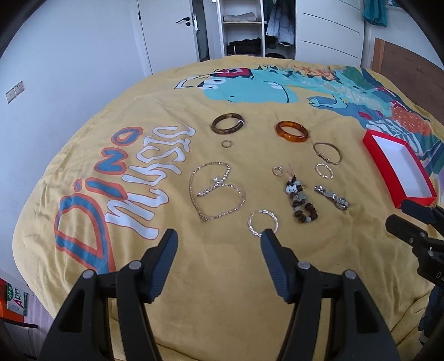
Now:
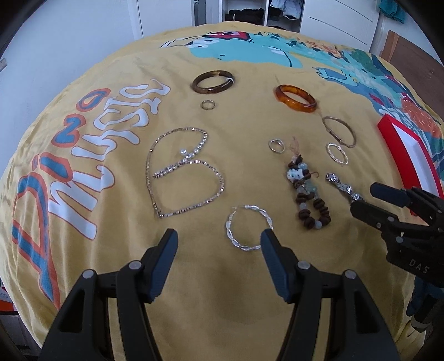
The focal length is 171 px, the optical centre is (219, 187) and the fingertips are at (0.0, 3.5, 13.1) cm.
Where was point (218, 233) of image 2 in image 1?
[244, 228]
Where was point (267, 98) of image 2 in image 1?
[270, 134]
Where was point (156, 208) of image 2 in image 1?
[201, 215]
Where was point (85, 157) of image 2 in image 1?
[137, 183]
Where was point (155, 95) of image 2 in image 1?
[185, 136]
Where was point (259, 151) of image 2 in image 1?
[266, 175]
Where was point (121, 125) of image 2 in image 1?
[164, 160]
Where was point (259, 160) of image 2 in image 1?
[266, 181]
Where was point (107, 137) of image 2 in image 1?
[156, 168]
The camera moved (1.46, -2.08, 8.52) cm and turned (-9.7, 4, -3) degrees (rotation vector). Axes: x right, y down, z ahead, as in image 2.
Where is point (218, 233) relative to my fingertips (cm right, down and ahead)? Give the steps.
Same point in image 1: (244, 228)
Lens distortion: small
Corrected for the turn = (244, 228) rotated by (9.7, -4, 3) degrees = (230, 199)
Parallax in y = 199 - 233 = -34 px
Pixels from centre = 199 - 187 = 12 px
Depth = (focal length * move down - pixels from centre * move ahead) / parallax = (171 * (-2.08) - 12 * 8.52) / (-34) = (-355.68 - 102.24) / (-34) = -457.92 / (-34) = 13.5 cm
Right of the camera = (x - centre x) * depth / focal length = (218 - 219) * 13.5 / 171 = -0.1 cm
Down from the camera = (y - centre y) * depth / focal length = (233 - 187) * 13.5 / 171 = 3.6 cm
Offset = (right, down, depth) - fingertips = (-0.1, 3.6, 13.5) - (0.0, 3.5, 13.1) = (-0.1, 0.1, 0.4) cm
Between the fingers? yes
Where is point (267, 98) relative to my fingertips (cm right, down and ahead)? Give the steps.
Same point in image 1: (270, 134)
Lens distortion: too large to triangulate
Depth ≈ 23.5 cm
Right of the camera ≈ 7.4 cm
Down from the camera ≈ -13.9 cm
Offset = (right, down, depth) - fingertips = (7.4, -13.9, 23.5) - (0.0, 3.5, 13.1) = (7.4, -17.4, 10.4) cm
Between the fingers? no
